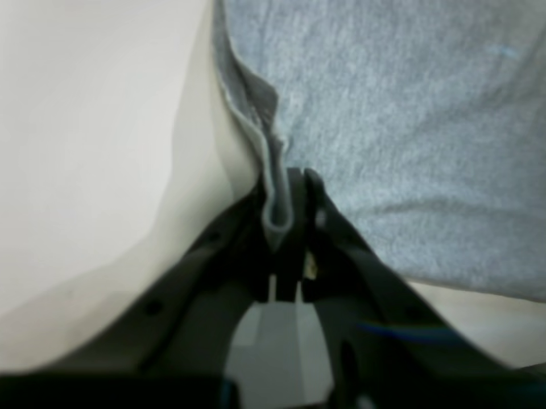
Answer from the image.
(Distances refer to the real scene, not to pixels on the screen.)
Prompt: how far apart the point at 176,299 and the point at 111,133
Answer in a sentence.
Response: I get 3.1 inches.

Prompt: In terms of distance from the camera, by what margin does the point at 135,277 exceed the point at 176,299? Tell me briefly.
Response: Something like 2.4 inches.

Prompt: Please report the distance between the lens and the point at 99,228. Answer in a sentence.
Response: That's 4.6 inches.

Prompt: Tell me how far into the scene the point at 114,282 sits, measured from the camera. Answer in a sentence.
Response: The depth is 4.8 inches.

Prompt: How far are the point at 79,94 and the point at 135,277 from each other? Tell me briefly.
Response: About 2.8 inches.

